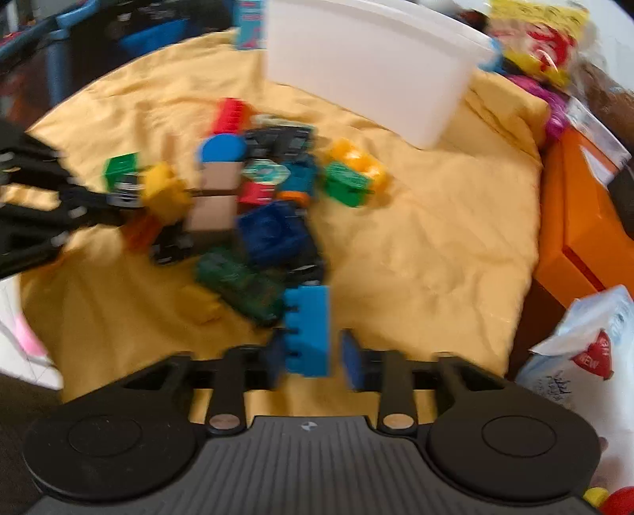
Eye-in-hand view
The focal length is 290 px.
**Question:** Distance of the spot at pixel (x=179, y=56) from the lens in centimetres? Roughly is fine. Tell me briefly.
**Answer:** Approximately 35cm.

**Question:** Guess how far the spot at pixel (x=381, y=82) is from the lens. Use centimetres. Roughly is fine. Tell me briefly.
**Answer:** 25cm or so.

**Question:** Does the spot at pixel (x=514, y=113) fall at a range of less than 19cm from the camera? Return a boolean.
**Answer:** False

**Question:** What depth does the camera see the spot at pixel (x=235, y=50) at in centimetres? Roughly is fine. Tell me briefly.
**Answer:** I'd say 37cm.

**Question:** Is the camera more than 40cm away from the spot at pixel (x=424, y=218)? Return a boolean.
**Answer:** False

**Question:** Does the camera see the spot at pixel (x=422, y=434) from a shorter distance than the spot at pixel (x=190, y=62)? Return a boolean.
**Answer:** True

